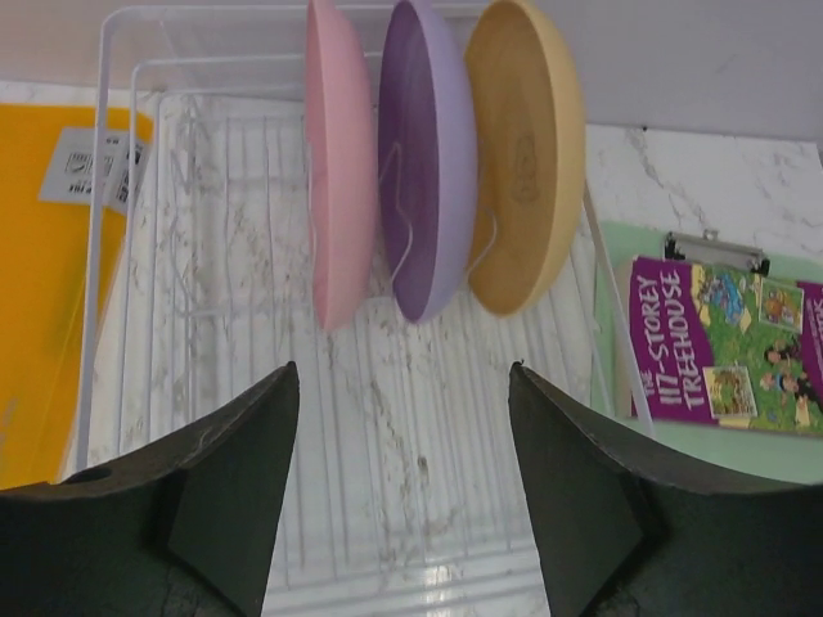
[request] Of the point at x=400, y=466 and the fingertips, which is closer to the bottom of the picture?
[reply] The point at x=400, y=466.
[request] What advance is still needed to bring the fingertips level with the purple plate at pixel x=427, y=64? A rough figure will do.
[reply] About 165mm.
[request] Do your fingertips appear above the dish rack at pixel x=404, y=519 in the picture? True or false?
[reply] True.
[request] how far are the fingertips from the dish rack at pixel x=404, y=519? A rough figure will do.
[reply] About 250mm.
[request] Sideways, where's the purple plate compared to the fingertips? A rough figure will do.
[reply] Right 12mm.
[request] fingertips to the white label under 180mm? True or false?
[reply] False.
